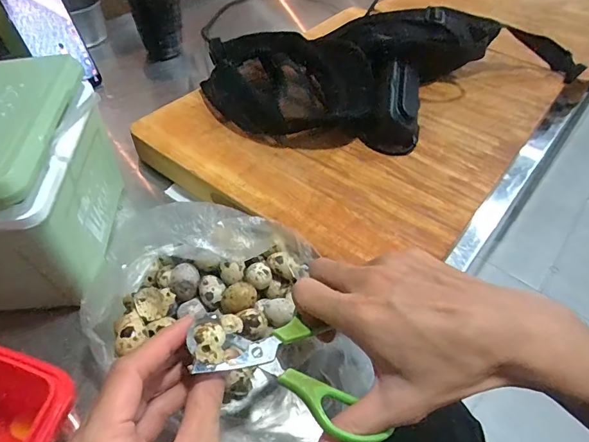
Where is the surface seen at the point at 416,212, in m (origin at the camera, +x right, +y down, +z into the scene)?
(0.121, -0.009, 0.408)

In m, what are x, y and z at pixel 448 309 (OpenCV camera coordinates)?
(0.092, 0.053, 0.245)

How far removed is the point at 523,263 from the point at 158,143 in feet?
4.58

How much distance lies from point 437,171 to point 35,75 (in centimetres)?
39.3

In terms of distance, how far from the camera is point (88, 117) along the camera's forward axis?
371 millimetres

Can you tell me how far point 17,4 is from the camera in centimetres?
52.4

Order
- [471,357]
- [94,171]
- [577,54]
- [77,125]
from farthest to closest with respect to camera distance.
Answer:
1. [577,54]
2. [94,171]
3. [77,125]
4. [471,357]

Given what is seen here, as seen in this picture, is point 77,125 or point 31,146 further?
point 77,125

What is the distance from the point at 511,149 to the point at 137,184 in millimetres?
531

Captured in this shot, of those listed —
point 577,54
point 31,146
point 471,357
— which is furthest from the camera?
point 577,54

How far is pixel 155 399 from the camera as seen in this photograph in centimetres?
25.7

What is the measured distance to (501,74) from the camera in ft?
1.91

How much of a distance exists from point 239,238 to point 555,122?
19.81 inches

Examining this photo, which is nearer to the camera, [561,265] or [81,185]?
[81,185]

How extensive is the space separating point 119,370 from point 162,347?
2.6cm

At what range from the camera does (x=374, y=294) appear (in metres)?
0.26

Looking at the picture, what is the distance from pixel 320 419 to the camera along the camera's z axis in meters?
0.24

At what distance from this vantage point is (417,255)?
0.28 m

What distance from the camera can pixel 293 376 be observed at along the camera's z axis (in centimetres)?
25.1

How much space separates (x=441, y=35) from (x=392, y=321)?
0.42m

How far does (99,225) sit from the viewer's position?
1.293 ft

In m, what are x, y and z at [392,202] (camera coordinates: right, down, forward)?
(0.100, -0.019, 0.419)
